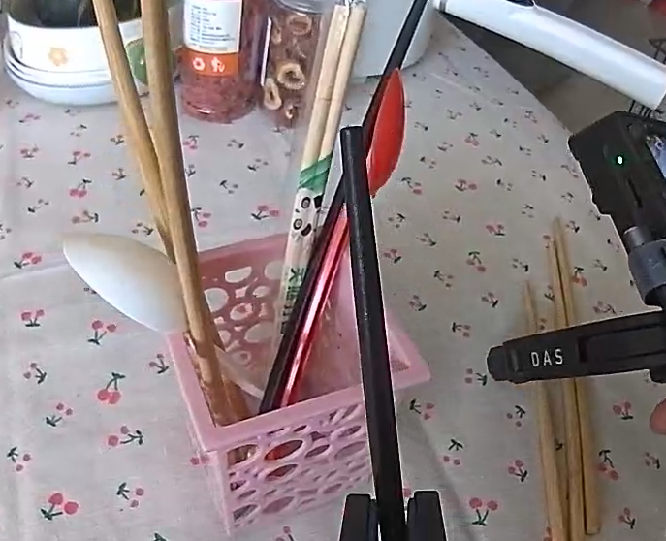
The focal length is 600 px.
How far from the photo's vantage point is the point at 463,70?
0.56 meters

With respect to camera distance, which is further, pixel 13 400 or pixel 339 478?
pixel 13 400

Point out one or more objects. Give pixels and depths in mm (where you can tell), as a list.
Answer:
- pink basket (305, 454): 205 mm
- black chopstick (368, 308)
- red spoon (388, 124): 208 mm
- white spoon (126, 279): 170 mm

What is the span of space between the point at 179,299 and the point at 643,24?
2493 mm

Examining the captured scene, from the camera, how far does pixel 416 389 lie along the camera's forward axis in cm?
30.6

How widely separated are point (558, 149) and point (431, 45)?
0.18 m

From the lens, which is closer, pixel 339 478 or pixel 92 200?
pixel 339 478

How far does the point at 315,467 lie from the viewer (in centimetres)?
22.0

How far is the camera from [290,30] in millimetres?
393

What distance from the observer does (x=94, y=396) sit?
276 mm

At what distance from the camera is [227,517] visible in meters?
0.22

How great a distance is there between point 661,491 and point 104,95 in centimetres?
46.0

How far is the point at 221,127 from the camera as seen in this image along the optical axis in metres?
0.44

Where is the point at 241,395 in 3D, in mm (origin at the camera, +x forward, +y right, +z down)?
(217, -34, 46)

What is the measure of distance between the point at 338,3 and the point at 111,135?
0.942ft

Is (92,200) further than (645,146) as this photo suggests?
Yes

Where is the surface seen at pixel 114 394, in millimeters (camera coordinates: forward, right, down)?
(278, -110, 58)

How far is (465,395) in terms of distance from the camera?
0.31 meters
